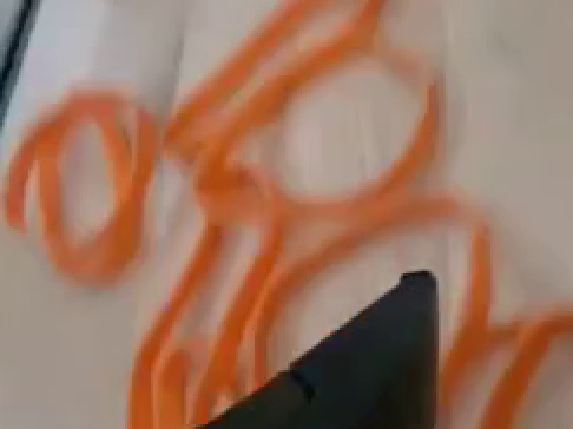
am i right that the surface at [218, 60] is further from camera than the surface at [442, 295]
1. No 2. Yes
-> 2.
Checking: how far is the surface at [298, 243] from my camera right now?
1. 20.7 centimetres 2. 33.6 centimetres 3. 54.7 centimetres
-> 1.
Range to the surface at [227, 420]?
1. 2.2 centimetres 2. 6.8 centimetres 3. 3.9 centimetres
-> 2.
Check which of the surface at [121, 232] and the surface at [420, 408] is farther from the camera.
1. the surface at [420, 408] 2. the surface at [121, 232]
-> 2.
